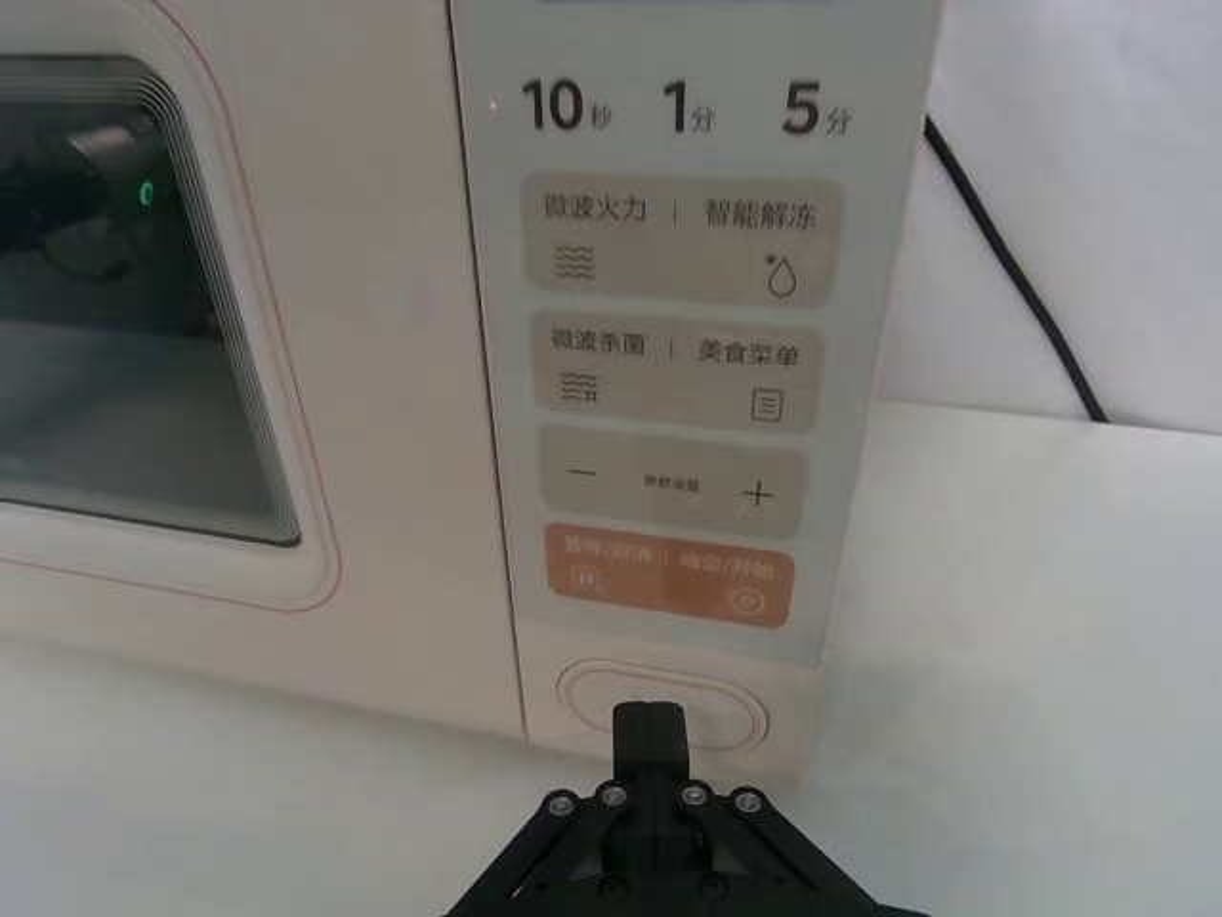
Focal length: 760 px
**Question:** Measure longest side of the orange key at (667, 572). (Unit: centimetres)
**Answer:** about 5.8 centimetres

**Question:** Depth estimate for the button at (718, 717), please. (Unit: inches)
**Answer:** about 7.8 inches

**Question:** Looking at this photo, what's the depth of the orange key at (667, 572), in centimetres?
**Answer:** about 17.6 centimetres

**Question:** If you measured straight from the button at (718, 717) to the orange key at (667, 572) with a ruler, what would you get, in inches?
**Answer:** about 1.9 inches

